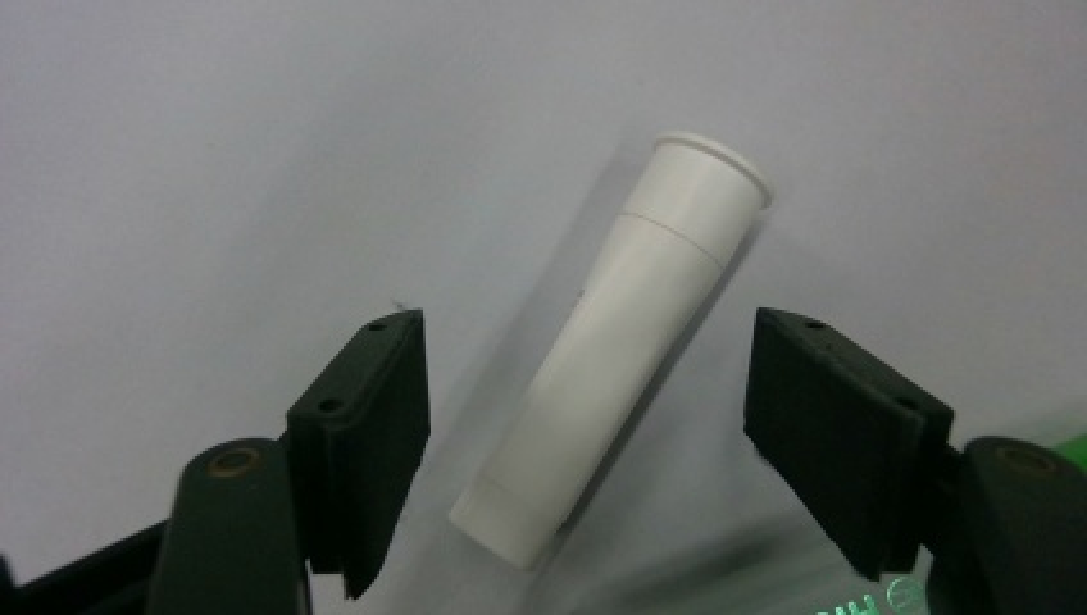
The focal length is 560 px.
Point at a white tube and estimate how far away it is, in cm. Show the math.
Position in the image: (614, 339)
Endpoints: (490, 549), (726, 150)
Apparent size = sqrt((726 - 490)^2 + (549 - 150)^2) = 464 px
True size ≈ 9.0 cm
Distance = focal length * true size / apparent size = 560 * 9.0 / 464 = 10.9 cm
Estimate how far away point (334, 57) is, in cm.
14.1
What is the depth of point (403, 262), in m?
0.135
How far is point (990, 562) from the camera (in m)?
0.052
